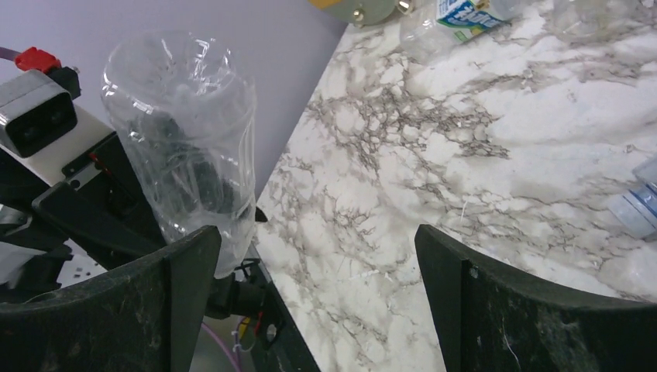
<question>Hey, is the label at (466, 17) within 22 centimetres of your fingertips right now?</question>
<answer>no</answer>
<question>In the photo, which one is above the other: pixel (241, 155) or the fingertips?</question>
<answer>pixel (241, 155)</answer>
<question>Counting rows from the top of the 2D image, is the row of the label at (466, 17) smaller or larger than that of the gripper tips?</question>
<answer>smaller</answer>
